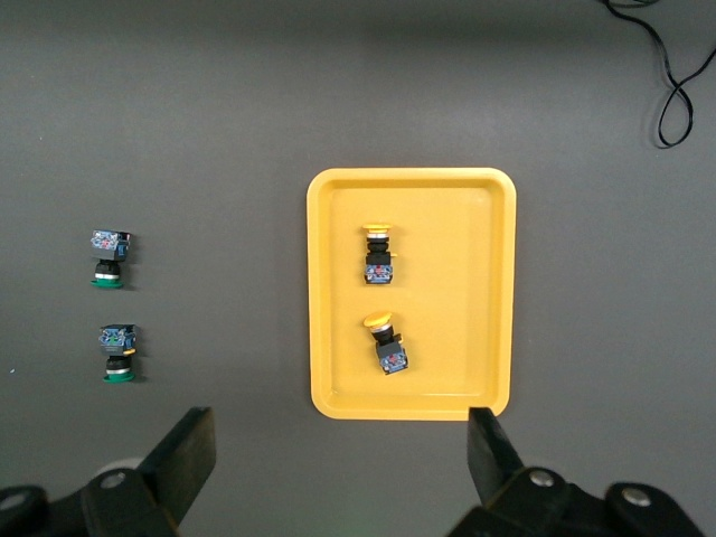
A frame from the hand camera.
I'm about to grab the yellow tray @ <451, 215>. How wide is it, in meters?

Around 0.264 m

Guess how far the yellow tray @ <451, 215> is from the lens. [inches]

Around 22.6 in

